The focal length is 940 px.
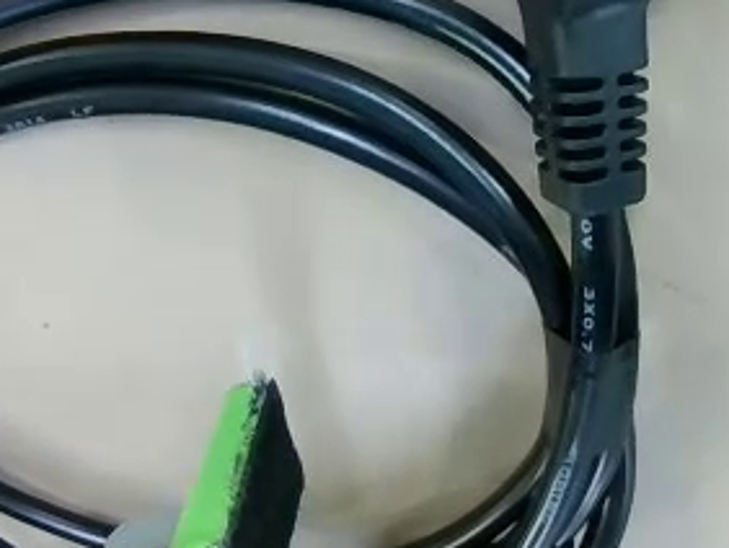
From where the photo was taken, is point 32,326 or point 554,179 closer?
point 554,179

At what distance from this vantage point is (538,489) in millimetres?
149

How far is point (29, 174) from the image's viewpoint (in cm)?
16.5

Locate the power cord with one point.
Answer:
[177,24]

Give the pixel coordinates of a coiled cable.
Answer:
(590, 169)

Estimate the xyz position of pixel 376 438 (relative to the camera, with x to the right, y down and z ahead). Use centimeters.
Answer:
(0.2, 3.2, 18.2)

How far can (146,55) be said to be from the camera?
0.473 ft

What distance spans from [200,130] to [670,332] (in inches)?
3.57

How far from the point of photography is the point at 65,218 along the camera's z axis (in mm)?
168

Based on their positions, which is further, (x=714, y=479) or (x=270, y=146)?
(x=714, y=479)

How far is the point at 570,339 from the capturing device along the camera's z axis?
0.140 m

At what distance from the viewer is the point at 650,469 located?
0.587ft

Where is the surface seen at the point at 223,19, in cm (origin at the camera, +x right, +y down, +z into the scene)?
(-2.3, -4.1, 14.7)

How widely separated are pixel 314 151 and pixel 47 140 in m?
0.049

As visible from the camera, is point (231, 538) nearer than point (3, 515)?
Yes

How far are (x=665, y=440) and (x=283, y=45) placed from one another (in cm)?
10.4

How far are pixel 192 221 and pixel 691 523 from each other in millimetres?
118

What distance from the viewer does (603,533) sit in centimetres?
15.9

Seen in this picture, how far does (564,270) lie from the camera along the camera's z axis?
5.97 inches
